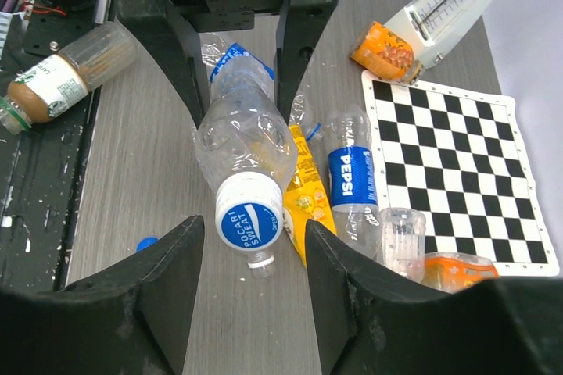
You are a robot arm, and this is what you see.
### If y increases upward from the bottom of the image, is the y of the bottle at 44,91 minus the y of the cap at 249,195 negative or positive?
Positive.

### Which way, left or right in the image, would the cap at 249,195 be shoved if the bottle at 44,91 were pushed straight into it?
Right.

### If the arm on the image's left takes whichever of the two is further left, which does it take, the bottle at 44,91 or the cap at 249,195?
The bottle.

